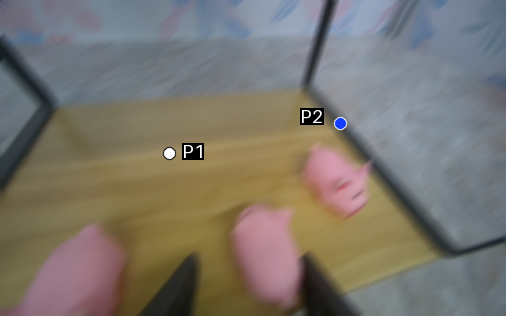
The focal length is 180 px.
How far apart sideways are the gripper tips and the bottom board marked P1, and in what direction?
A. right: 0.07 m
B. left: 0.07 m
B
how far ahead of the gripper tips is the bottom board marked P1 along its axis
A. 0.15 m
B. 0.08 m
B
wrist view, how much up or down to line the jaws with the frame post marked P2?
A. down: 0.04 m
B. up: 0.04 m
B
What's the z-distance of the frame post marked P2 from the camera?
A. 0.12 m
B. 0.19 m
B
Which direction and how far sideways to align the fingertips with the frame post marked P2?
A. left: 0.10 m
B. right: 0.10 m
B
